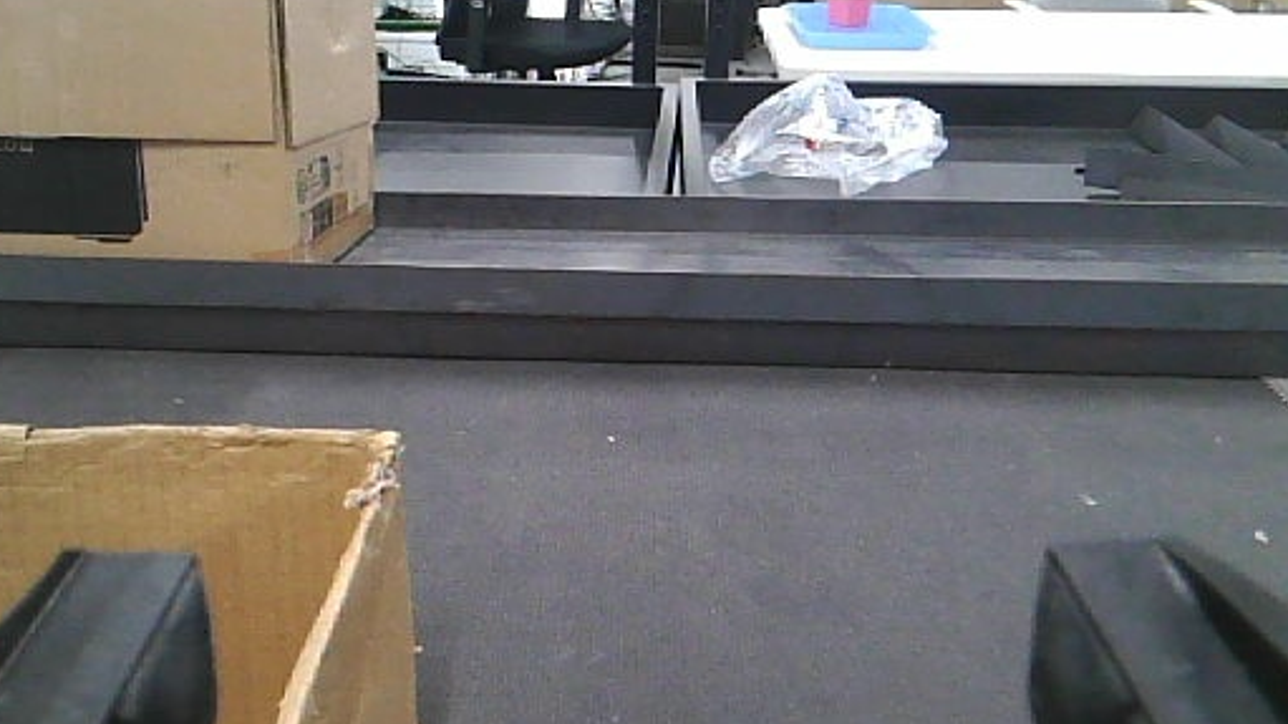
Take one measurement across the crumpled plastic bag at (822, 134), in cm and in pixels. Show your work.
Actual size ≈ 27.2 cm
Edges: (735, 126), (946, 146)
Size in the image = sqrt((946 - 735)^2 + (146 - 126)^2) = 212 px
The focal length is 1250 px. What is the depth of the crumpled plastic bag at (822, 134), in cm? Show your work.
Distance from the camera = focal length * actual size / size in the image = 1250 * 27.2 / 212 = 160.4 cm
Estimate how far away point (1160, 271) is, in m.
1.04
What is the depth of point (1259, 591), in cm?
9.5
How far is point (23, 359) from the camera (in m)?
0.95
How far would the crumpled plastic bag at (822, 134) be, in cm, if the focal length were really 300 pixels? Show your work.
Distance from the camera = focal length * actual size / size in the image = 300 * 27.2 / 212 = 38.5 cm
